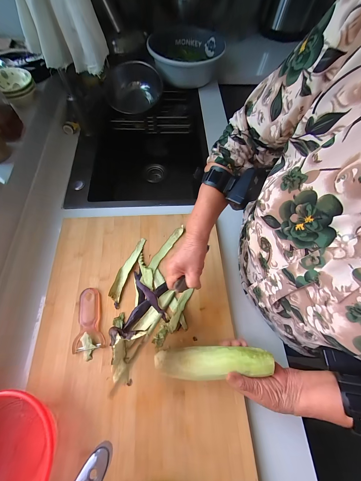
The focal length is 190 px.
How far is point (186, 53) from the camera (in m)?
0.751
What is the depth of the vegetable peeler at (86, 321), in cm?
40.4
